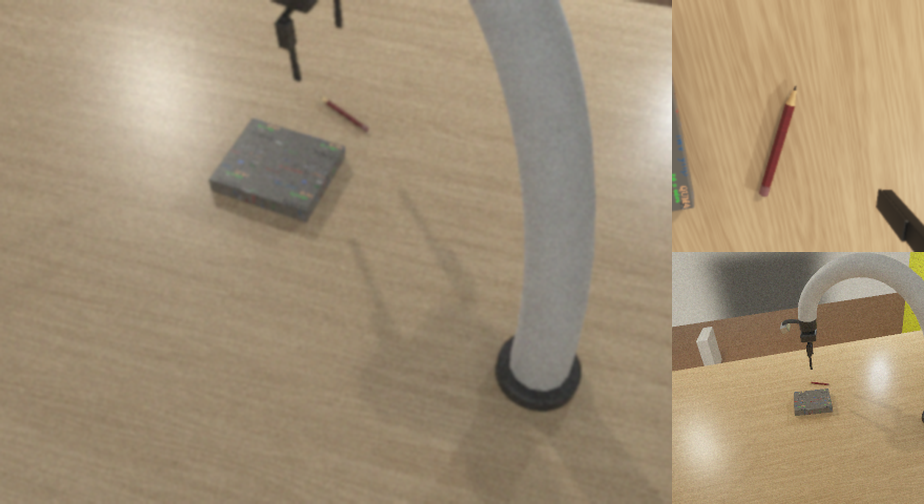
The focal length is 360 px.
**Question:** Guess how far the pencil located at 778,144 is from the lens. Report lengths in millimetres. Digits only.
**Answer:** 279

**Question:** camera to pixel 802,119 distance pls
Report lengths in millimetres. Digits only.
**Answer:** 287

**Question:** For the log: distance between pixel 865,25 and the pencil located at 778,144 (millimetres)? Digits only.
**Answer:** 109

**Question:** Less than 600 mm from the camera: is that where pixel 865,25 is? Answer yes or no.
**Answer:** Yes

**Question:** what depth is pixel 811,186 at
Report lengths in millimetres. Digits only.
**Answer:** 306

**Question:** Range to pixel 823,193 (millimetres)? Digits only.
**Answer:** 311

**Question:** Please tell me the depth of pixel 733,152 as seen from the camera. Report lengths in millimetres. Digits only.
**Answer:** 279

